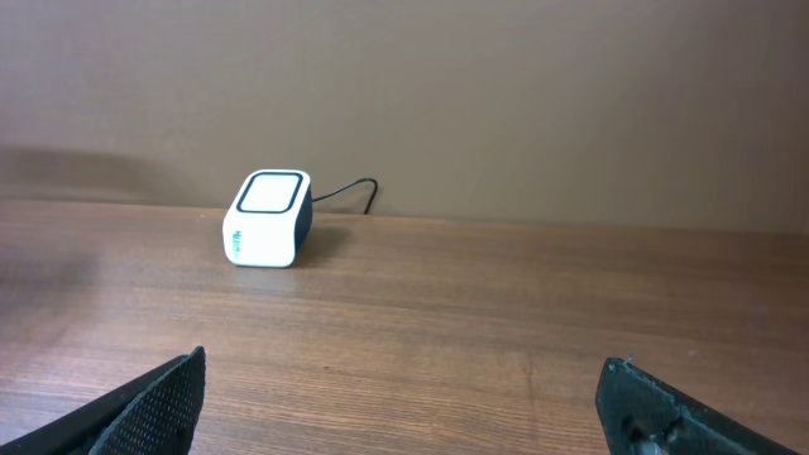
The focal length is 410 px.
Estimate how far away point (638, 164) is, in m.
0.561
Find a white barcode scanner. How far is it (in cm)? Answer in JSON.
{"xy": [268, 219], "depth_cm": 48.6}
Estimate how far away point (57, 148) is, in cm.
66.2
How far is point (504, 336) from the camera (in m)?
0.386
